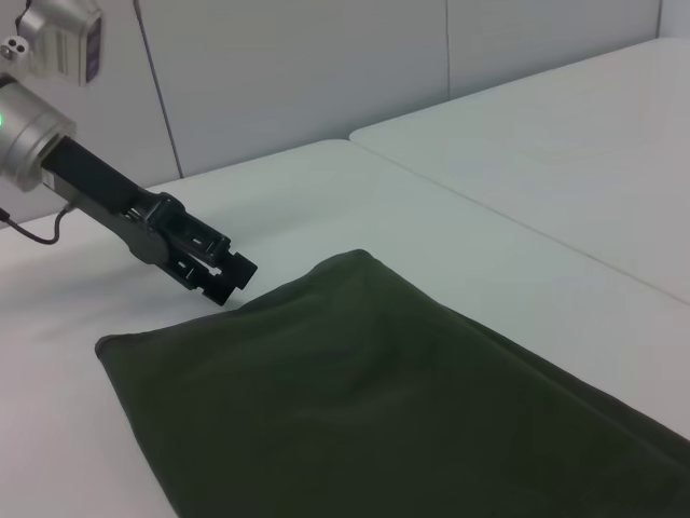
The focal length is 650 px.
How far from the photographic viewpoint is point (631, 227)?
52.9 cm

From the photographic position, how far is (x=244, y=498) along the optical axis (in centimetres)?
33.0

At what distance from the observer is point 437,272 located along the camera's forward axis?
50.4 cm

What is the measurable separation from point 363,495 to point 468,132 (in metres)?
0.542

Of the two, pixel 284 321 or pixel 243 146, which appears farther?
pixel 243 146

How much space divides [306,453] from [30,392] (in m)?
0.205

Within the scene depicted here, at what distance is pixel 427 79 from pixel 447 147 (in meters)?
0.177

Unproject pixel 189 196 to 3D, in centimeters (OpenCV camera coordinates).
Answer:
(-17.5, -6.9, 70.5)

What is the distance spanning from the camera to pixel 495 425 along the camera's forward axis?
354mm

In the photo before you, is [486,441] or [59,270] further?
[59,270]

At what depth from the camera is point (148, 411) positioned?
15.57 inches

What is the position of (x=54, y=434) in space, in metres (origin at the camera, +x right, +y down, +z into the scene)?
(-0.177, 0.104, 0.393)

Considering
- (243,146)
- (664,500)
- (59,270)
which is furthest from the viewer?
(243,146)

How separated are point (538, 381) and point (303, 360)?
5.72 inches

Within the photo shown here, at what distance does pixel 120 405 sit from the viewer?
409mm

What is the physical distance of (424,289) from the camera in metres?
0.484

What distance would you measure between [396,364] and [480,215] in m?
0.222

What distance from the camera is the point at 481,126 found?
2.588 feet

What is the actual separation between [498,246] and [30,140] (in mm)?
353

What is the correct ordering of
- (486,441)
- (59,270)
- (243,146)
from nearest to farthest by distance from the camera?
(486,441)
(59,270)
(243,146)

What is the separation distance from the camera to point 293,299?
48.8 cm

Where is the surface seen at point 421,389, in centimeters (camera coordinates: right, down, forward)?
(4.1, 7.6, 38.5)

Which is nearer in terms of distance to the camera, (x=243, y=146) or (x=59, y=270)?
(x=59, y=270)
